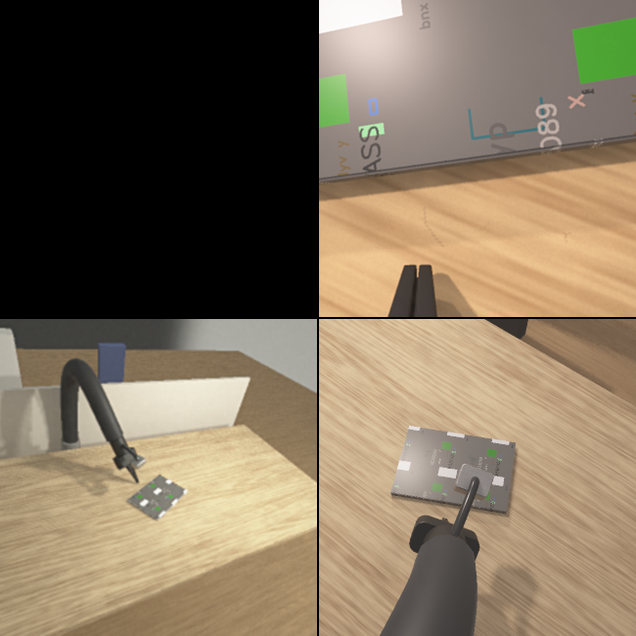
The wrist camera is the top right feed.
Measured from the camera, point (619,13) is 13cm away.
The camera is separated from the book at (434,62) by 14cm.
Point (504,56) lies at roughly 13cm from the camera.
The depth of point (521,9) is 13cm.
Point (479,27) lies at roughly 13cm from the camera.
